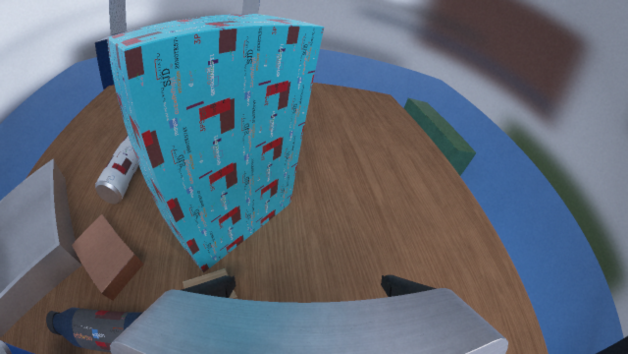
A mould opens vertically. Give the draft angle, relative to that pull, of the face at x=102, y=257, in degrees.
90°
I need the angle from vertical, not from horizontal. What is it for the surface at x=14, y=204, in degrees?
0°
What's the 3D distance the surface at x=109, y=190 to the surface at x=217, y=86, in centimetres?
27.9 cm
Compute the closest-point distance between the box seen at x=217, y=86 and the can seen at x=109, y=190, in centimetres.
8.8 cm
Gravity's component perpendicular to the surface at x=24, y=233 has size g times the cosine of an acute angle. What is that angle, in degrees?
0°
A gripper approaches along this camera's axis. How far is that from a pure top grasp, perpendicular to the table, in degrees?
47°
